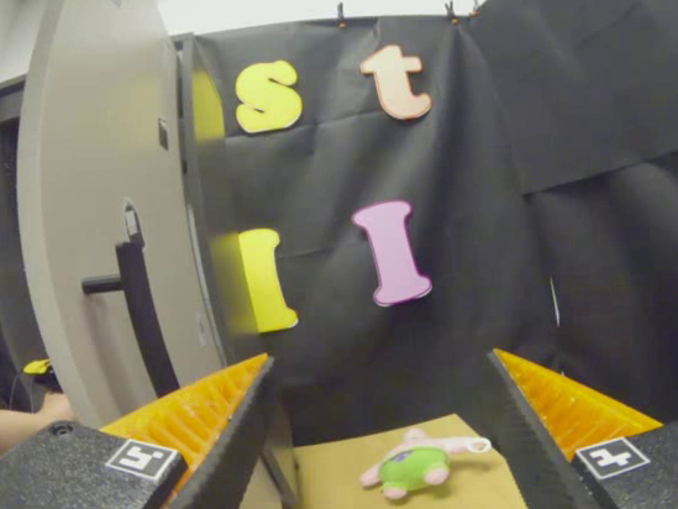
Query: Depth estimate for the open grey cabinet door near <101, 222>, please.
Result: Its depth is about 21.6cm.
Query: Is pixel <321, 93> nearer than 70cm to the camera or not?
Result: nope
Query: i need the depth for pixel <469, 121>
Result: It's roughly 97.6cm from the lens.
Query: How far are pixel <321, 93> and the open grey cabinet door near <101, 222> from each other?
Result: Just about 91.0cm.
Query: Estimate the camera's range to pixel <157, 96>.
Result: 35.6cm from the camera.
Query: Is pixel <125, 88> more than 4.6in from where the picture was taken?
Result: yep
